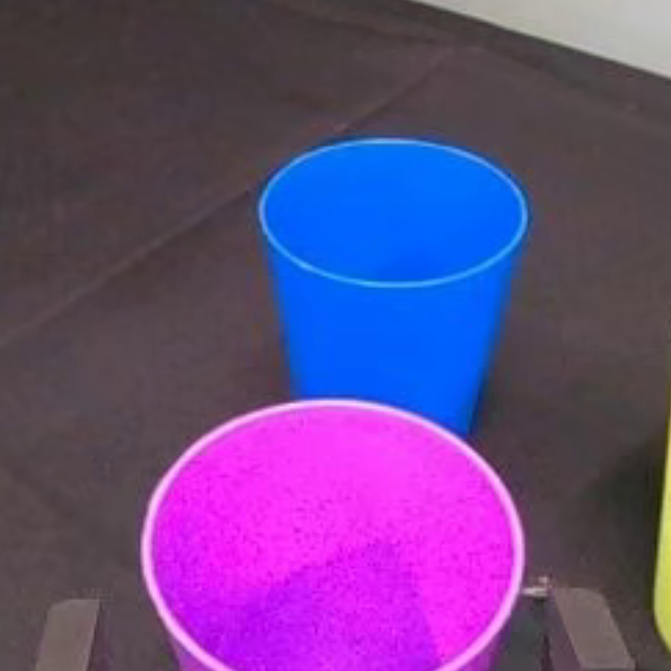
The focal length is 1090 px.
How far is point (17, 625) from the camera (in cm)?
26.6
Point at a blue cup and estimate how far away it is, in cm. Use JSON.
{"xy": [396, 238], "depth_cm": 30.2}
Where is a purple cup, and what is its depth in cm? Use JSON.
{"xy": [329, 539], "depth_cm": 22.3}
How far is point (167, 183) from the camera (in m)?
0.42
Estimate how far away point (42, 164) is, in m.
0.44
